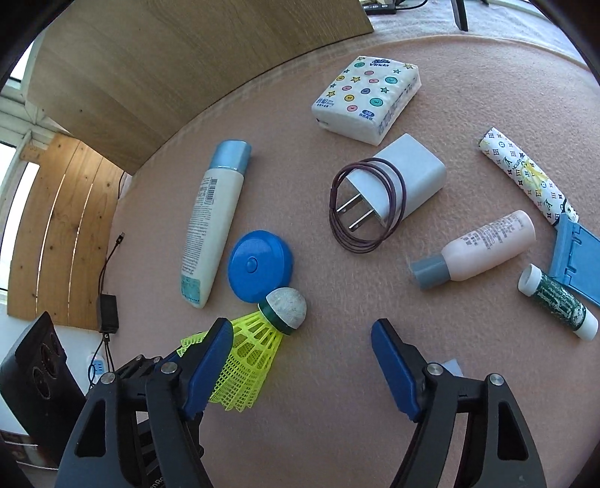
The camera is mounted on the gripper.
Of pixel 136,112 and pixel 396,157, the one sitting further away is pixel 136,112.
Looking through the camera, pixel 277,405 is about 0.14 m away.
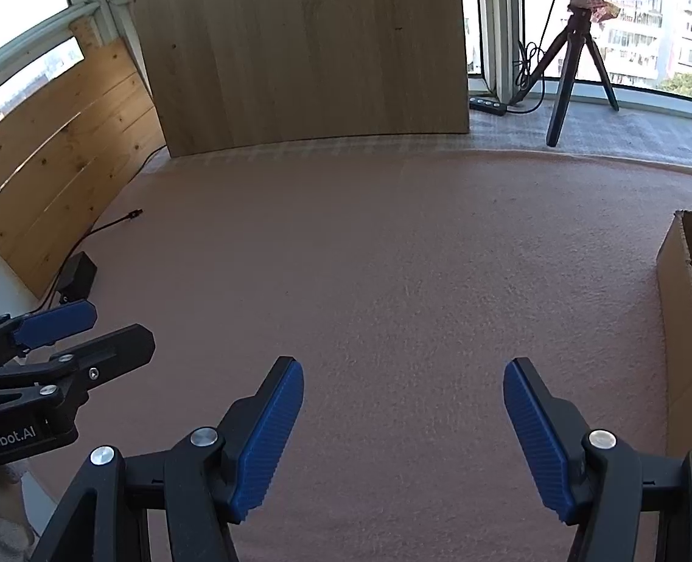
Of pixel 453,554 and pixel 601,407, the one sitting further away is pixel 601,407.
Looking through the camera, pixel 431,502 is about 0.21 m away.
